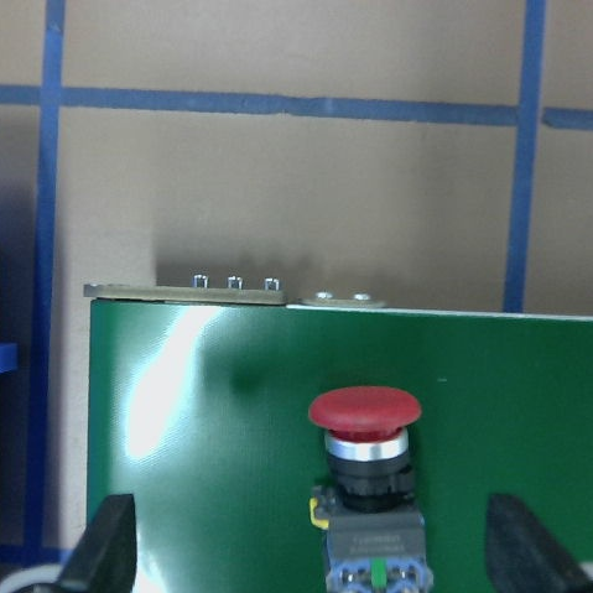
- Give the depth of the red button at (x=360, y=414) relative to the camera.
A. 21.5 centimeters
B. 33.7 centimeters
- A. 21.5 centimeters
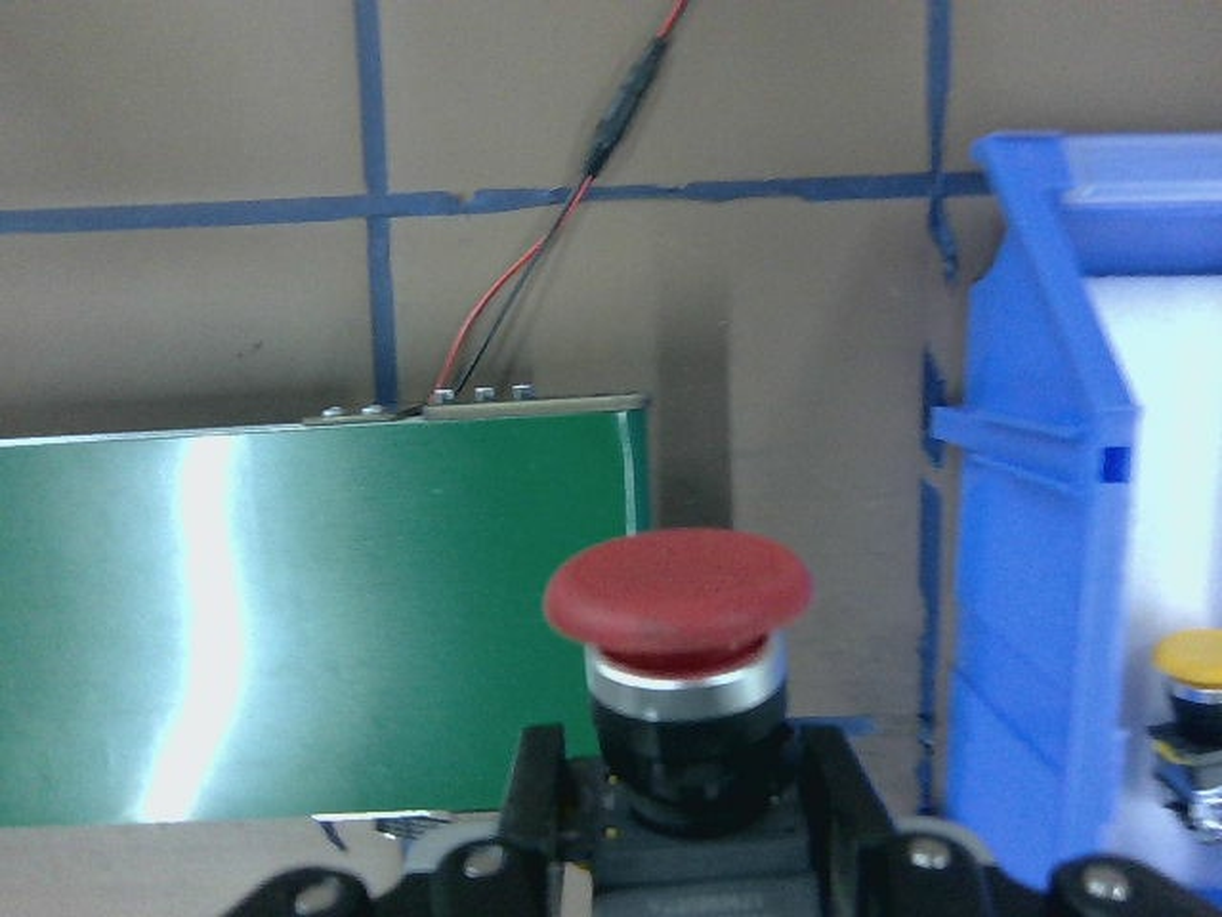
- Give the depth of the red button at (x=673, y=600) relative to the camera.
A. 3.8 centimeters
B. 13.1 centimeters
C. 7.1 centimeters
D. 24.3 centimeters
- B. 13.1 centimeters
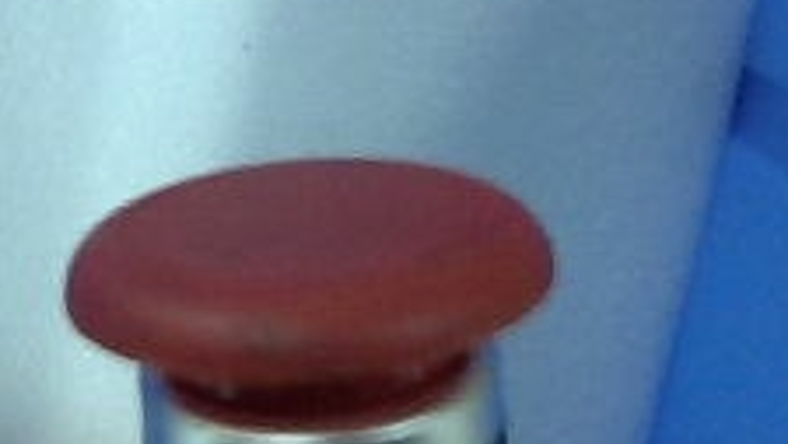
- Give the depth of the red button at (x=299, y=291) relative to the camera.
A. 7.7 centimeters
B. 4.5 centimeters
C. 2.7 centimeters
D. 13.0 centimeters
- D. 13.0 centimeters
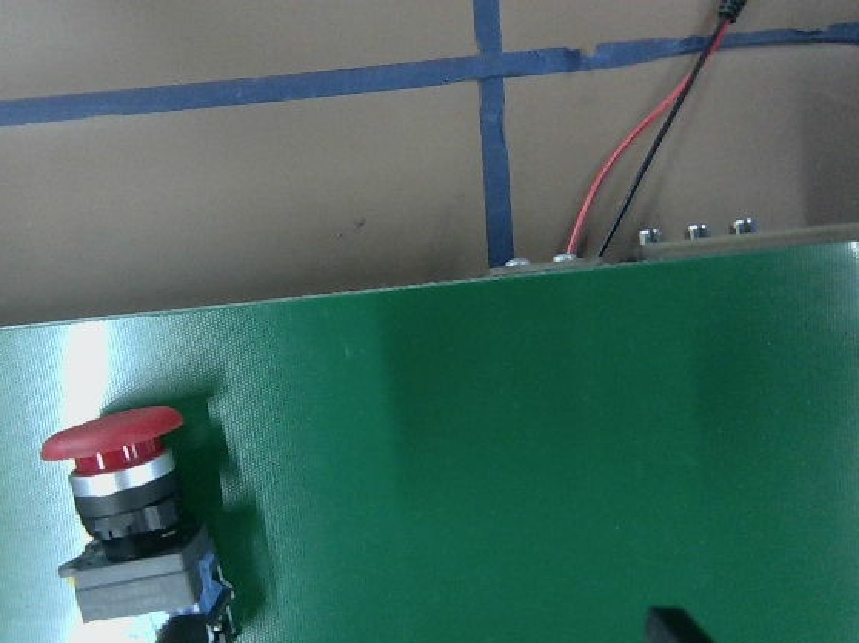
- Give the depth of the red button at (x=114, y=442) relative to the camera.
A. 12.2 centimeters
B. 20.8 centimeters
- B. 20.8 centimeters
